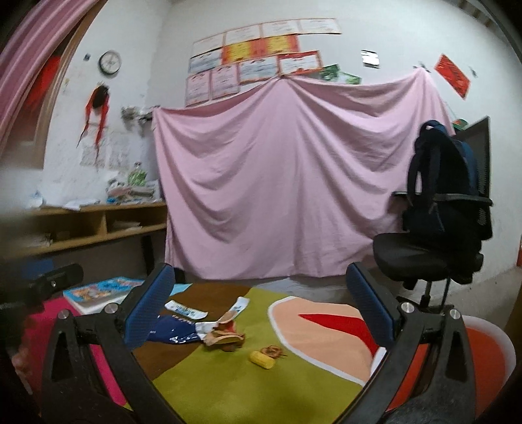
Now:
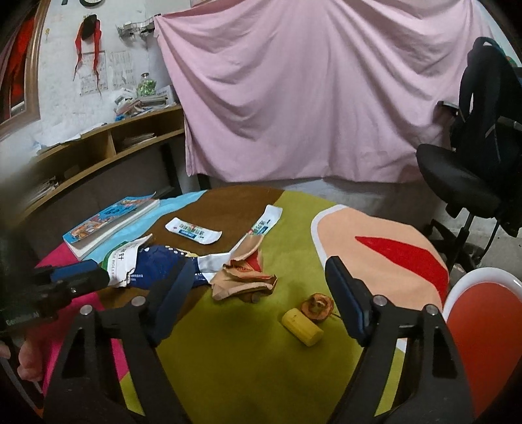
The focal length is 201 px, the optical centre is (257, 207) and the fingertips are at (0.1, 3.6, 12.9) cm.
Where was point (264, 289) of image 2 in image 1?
[237, 341]
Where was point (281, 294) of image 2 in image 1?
[248, 346]
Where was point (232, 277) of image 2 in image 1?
[217, 335]
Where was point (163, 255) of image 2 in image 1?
[171, 320]
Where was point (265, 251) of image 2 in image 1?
[237, 324]
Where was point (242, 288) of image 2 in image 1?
[223, 337]
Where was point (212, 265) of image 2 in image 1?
[204, 328]
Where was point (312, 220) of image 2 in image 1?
[269, 306]
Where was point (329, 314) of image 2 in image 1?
[279, 354]
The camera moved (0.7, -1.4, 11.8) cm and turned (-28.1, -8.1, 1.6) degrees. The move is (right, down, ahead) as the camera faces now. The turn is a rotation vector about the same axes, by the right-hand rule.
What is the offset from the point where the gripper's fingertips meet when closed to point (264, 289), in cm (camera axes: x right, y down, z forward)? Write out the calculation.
In image 1: (237, 341)
Lens distortion: too large to triangulate
Depth by eye ~ 14.1 cm
Right of the camera ~ 0.5 cm
Down from the camera ~ 6.1 cm
Offset = (right, down, depth) - fingertips = (0.5, 6.1, 14.1) - (0.1, 3.6, 12.9) = (0.4, 2.5, 1.2) cm
Between the fingers? no
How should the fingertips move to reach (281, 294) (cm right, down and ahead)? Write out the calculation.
In image 1: (248, 346)
Lens distortion: too large to triangulate
Depth by eye ~ 15.1 cm
Right of the camera ~ 1.9 cm
Down from the camera ~ 7.0 cm
Offset = (right, down, depth) - fingertips = (1.9, 7.0, 15.1) - (0.1, 3.6, 12.9) = (1.8, 3.4, 2.2) cm
Between the fingers? no
